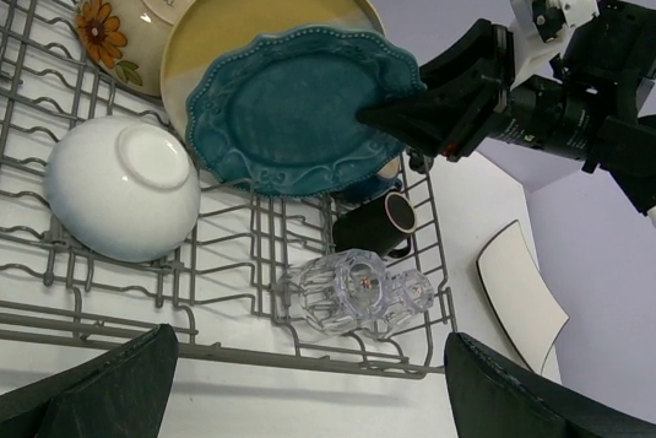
The left/right displacement of the floral dish @ column 122, row 28 relative to the tool tip is 0.173 meters left.
The fingertips would come level with the floral dish @ column 122, row 28 after a forward move of 0.337 meters.
